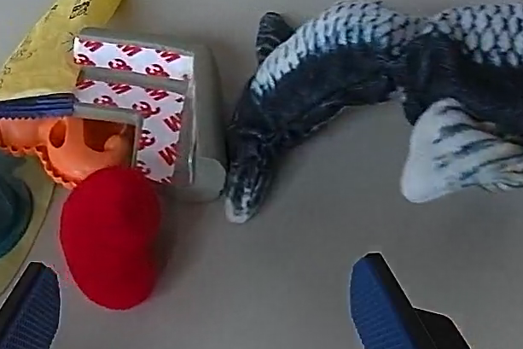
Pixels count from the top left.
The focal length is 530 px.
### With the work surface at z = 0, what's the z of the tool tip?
The tool tip's height over the work surface is 43 mm.

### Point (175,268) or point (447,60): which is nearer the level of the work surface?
Of point (175,268) and point (447,60), point (175,268) is lower.

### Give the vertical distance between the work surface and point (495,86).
Measured up from the work surface, point (495,86) is at 62 mm.

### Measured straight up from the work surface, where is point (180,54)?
Relative to the work surface, the height of point (180,54) is 33 mm.

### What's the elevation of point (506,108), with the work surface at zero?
Measured up from the work surface, point (506,108) is at 62 mm.

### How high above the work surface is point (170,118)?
Relative to the work surface, the height of point (170,118) is 26 mm.

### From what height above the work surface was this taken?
The lens's height over the work surface is 161 mm.

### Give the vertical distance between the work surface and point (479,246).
Measured up from the work surface, point (479,246) is at 0 mm.

